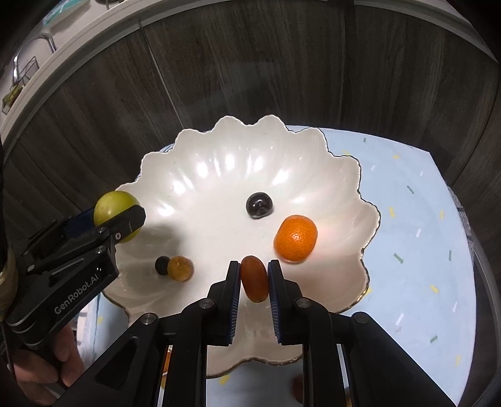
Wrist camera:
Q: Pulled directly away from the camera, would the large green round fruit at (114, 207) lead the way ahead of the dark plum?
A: no
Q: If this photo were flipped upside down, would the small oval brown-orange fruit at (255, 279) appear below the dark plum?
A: no
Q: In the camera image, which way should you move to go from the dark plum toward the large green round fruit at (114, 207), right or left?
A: left
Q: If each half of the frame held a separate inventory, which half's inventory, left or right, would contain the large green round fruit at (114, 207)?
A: left
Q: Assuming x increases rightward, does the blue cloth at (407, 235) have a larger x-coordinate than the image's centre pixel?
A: yes
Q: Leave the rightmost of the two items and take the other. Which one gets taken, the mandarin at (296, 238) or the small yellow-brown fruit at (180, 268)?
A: the small yellow-brown fruit
